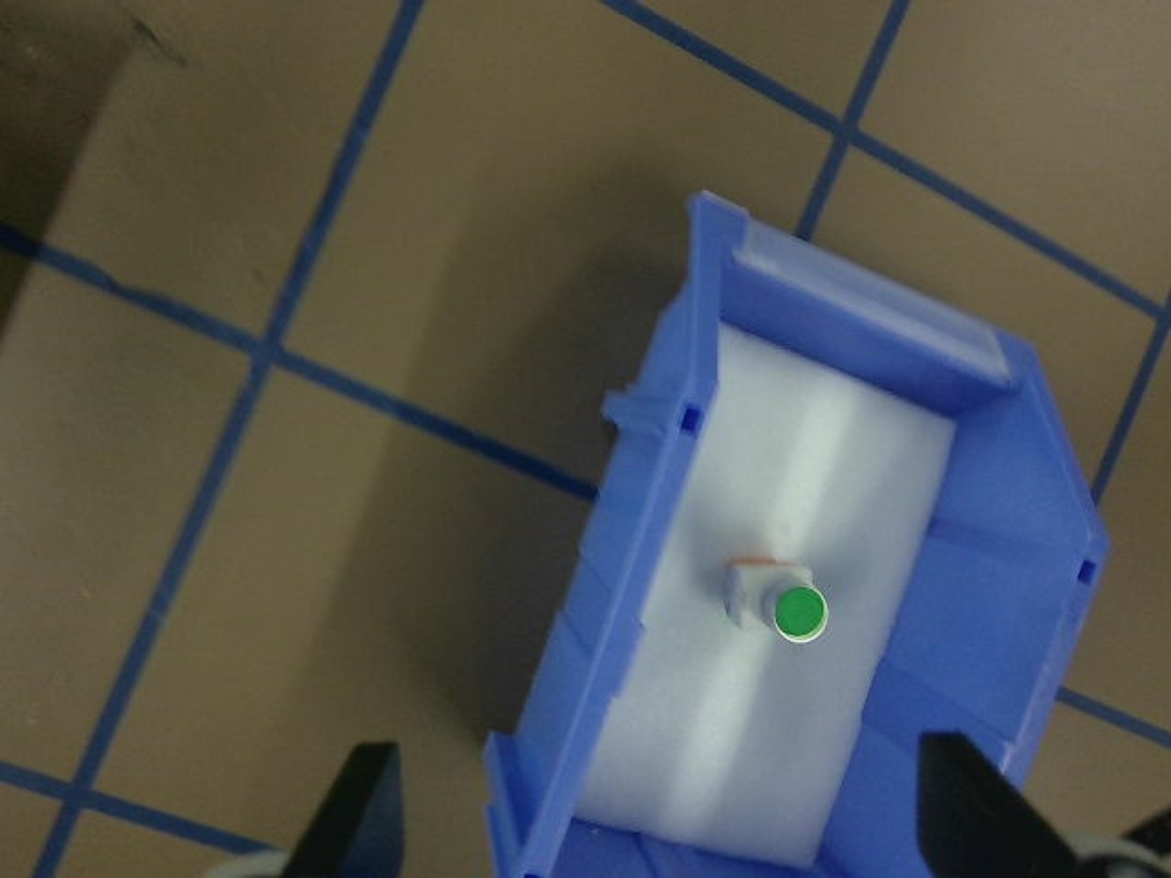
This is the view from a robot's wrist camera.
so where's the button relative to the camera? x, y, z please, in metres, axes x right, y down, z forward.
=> 0.098, 0.086, 0.429
